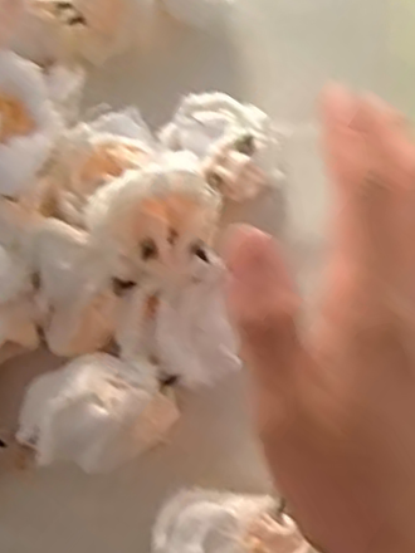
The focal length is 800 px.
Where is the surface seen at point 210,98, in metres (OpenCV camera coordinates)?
(0.002, -0.087, 0.390)

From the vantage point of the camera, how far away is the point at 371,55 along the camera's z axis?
42.6cm

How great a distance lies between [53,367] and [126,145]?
0.349ft

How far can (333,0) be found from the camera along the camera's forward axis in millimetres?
439

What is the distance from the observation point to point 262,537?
12.70 inches

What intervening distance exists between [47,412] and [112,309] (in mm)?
54

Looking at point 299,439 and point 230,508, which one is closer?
point 299,439

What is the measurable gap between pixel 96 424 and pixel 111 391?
0.049 feet

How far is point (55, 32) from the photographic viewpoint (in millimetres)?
416

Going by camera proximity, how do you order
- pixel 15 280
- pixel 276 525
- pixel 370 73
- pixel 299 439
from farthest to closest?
1. pixel 370 73
2. pixel 15 280
3. pixel 276 525
4. pixel 299 439

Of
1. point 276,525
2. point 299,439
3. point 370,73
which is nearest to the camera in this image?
point 299,439

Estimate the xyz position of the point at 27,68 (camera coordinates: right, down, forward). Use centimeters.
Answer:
(-8.0, -9.4, 36.7)

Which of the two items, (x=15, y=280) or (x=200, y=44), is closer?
(x=15, y=280)

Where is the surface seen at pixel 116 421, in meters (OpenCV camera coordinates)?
(-0.036, 0.059, 0.330)

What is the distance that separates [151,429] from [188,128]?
14.3 cm

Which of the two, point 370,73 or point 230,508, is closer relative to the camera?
point 230,508

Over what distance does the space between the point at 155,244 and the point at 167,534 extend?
0.12 metres

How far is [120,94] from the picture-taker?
0.43m

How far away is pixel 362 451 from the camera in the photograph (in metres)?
0.25

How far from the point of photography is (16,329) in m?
0.36

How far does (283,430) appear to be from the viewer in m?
0.25

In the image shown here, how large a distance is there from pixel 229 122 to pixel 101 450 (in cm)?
16.0

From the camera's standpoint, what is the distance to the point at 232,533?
322 mm
